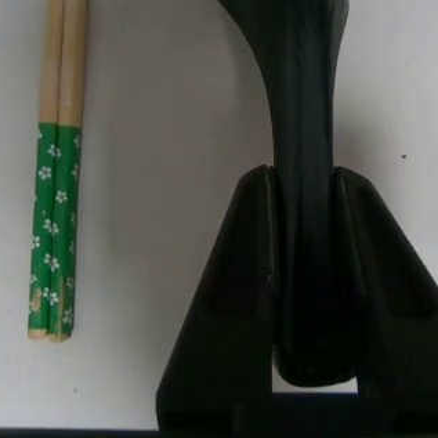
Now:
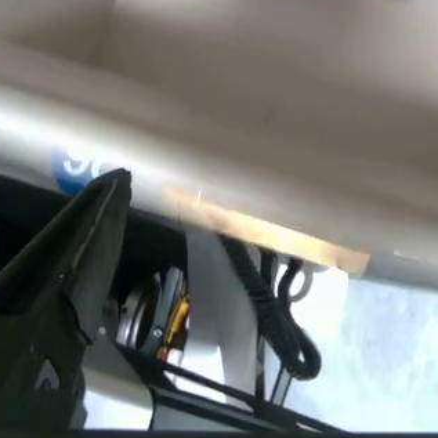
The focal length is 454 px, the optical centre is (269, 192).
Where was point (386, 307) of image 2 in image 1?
out of view
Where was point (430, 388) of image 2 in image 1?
out of view
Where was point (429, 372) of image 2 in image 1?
out of view
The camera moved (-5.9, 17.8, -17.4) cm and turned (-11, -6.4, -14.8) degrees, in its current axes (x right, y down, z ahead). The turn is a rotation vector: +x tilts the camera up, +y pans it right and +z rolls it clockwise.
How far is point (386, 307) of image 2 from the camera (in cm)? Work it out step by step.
Same point in image 1: out of view, so can't triangulate
Depth by eye ≈ 71.9 cm
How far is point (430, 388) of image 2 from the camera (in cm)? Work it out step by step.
Same point in image 1: out of view, so can't triangulate
Depth by eye ≈ 74.4 cm
